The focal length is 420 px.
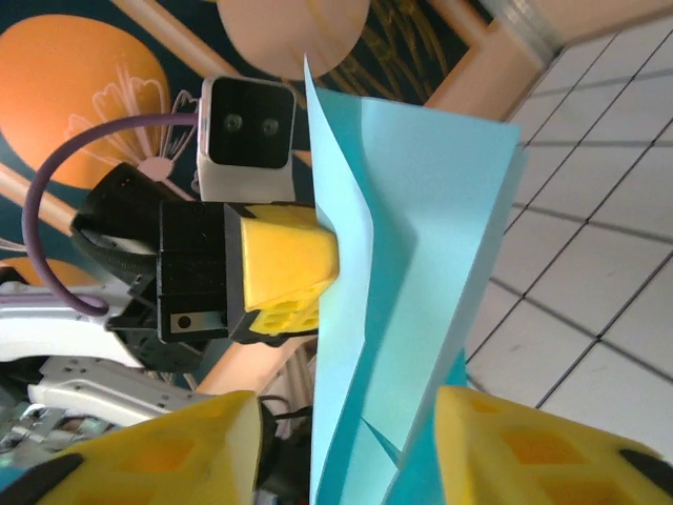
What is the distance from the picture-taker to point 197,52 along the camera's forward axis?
0.66 metres

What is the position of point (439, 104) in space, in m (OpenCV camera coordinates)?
(0.189, -0.279, 0.758)

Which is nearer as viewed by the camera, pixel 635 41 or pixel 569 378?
pixel 569 378

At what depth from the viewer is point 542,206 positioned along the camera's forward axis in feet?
1.62

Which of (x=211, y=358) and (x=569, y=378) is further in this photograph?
(x=211, y=358)

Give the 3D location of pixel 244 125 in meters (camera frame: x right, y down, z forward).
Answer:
(-0.046, -0.065, 0.207)

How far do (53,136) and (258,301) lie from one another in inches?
27.06

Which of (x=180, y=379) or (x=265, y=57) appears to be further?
(x=180, y=379)

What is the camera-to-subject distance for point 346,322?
0.13 metres

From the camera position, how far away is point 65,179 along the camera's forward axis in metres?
0.65

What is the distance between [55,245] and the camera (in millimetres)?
671

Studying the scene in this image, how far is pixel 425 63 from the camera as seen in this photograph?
73.6cm

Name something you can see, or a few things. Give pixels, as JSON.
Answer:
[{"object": "folded paper", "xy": [422, 242]}]

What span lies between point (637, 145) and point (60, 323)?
1.892ft

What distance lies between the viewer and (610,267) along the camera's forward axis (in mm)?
369

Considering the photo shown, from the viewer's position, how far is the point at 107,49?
63.4 cm

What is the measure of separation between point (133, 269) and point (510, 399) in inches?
12.89

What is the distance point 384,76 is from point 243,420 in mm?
747
